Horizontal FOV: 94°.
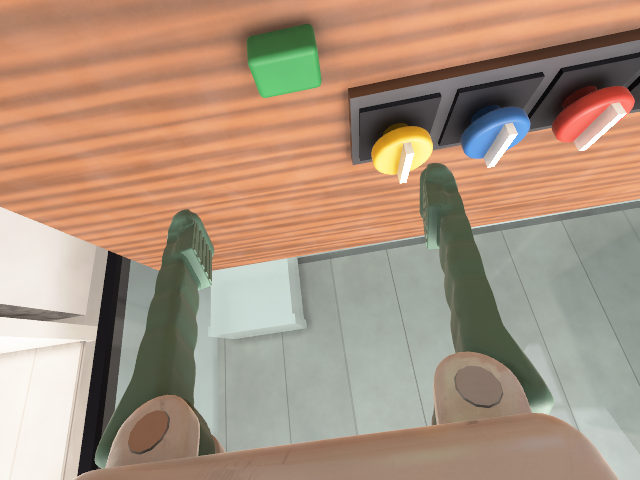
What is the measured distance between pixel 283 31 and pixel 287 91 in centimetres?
3.4

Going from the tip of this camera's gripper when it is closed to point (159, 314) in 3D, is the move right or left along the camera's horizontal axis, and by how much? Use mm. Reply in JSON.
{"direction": "left", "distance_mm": 53}

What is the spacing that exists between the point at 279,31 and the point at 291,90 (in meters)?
0.034

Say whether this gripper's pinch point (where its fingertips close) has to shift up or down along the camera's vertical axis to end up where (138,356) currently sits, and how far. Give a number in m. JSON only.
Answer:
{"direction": "down", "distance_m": 0.054}

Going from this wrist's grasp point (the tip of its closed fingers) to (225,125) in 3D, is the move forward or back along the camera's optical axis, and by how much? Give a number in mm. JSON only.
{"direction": "forward", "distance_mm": 82}

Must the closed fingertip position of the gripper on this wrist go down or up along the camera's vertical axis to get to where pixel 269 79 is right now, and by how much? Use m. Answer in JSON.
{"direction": "up", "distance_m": 0.087}

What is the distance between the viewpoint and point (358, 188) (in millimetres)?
386

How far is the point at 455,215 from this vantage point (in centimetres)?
12.7

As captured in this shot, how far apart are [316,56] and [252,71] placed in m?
0.041

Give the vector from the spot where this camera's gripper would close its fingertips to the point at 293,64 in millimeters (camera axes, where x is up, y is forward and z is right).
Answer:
(92, 9, -11)

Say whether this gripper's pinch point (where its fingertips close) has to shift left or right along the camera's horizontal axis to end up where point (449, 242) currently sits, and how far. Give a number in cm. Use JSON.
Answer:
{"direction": "right", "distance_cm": 5.5}

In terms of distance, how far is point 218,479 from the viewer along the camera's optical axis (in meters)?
0.051

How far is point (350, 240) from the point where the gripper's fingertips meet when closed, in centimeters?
39.0

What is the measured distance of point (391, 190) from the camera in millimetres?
403

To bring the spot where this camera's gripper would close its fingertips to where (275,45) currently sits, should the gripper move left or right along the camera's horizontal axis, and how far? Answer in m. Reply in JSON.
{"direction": "left", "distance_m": 0.022}

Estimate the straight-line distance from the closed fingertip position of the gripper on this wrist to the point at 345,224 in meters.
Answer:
0.316

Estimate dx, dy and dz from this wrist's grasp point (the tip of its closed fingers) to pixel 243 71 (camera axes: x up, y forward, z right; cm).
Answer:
(10.4, 3.7, -4.9)

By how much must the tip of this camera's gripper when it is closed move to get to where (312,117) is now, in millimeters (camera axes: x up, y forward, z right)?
(91, 86, -1)

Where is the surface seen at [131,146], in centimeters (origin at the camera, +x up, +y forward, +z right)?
(8.4, 26.6, -16.8)

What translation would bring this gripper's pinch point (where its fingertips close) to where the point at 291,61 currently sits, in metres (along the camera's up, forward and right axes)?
(0.093, 0.007, -0.012)
